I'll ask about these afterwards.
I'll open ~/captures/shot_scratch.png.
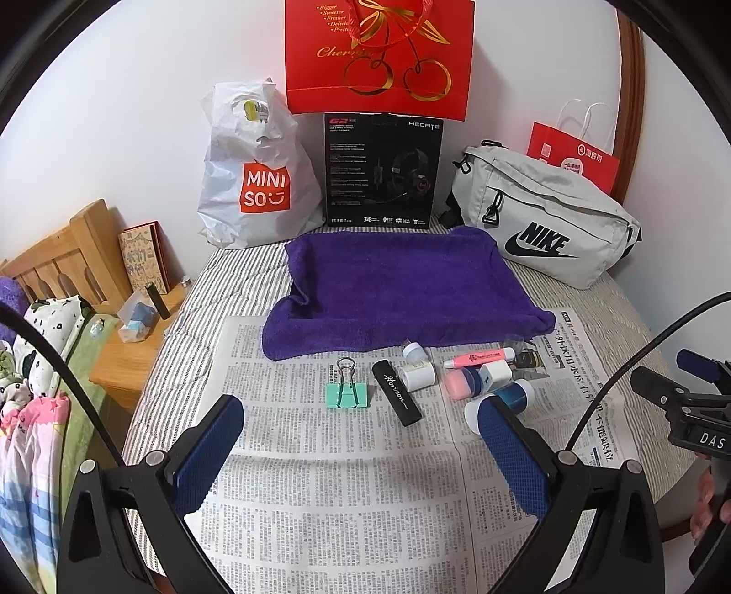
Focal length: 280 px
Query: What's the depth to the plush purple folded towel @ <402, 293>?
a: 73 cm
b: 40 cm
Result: b
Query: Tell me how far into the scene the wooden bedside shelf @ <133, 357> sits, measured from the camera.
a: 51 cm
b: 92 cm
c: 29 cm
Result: a
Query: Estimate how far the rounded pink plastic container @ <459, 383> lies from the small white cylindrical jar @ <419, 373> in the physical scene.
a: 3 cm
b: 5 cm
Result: b
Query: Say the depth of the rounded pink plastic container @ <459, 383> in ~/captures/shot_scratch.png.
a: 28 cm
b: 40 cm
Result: a
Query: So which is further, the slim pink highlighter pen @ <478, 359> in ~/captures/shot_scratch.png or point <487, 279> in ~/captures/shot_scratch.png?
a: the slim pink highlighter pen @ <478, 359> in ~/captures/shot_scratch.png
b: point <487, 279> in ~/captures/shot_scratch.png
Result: b
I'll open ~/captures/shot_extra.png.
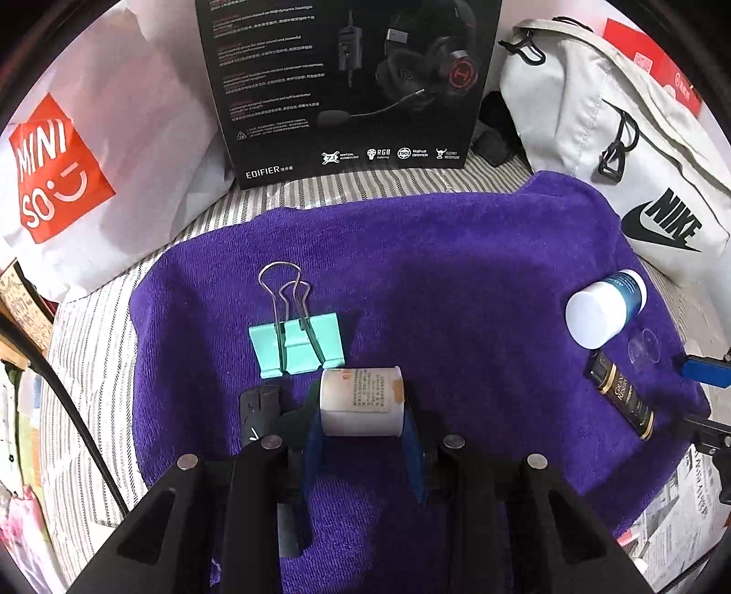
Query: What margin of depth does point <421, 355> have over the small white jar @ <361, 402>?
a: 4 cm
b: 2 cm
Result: a
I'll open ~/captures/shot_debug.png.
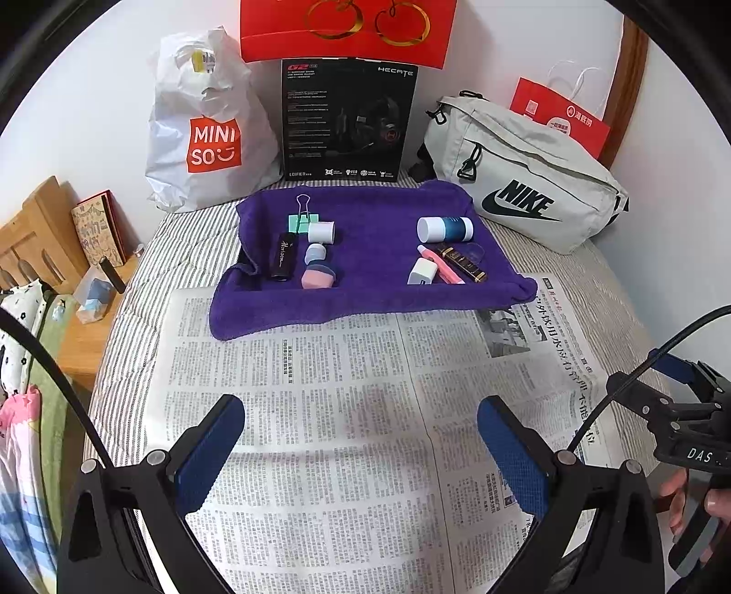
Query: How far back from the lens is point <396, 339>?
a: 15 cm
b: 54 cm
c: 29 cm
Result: c
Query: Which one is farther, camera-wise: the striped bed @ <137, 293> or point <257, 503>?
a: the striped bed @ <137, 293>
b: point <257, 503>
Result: a
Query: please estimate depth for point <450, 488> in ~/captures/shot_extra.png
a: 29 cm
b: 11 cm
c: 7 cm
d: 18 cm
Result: c
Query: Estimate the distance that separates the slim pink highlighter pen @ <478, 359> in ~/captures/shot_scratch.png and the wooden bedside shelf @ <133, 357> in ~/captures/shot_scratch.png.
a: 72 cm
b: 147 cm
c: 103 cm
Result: a
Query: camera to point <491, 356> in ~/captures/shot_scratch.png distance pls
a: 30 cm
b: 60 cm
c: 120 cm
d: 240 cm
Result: a
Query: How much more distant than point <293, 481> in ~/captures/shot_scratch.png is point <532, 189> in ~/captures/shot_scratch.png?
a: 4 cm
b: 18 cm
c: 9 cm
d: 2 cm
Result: b
